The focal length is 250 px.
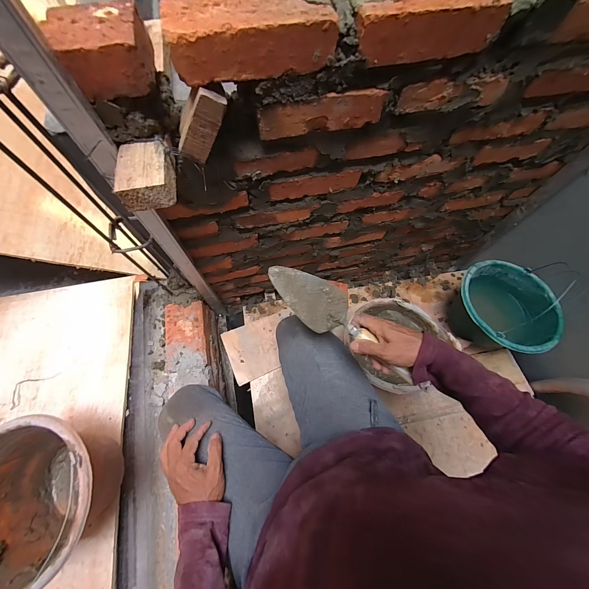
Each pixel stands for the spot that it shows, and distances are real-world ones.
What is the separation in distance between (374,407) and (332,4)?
58.9cm

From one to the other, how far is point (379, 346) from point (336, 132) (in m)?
0.34

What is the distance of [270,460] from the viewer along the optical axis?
0.47 m

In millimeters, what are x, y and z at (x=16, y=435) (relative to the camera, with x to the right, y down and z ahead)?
(-512, 260, 468)

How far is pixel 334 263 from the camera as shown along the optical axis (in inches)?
31.60

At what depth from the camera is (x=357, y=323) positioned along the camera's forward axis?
42.9 centimetres

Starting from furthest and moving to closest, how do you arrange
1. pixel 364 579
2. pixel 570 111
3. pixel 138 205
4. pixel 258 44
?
1. pixel 570 111
2. pixel 138 205
3. pixel 258 44
4. pixel 364 579

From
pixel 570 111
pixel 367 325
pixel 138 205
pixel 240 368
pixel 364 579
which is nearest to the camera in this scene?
pixel 364 579

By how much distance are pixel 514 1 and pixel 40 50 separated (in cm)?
51.1

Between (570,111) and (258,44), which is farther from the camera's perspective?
(570,111)

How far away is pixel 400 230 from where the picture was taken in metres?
0.71

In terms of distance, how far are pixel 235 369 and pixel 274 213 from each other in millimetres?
486

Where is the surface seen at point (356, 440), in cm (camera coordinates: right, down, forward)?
(10.5, 24.7, 43.0)

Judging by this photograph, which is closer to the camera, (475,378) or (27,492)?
(475,378)

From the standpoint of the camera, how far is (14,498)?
0.48m

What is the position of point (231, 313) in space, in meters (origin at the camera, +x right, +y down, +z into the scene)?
(-0.231, 0.068, 0.930)

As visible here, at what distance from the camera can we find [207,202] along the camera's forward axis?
45.8 centimetres

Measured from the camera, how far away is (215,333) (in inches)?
32.64

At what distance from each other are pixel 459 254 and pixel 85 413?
1247 mm

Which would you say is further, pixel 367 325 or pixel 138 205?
pixel 367 325

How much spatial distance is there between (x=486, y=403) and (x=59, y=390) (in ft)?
2.90

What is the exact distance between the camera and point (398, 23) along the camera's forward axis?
0.29m

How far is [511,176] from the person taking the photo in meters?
0.60
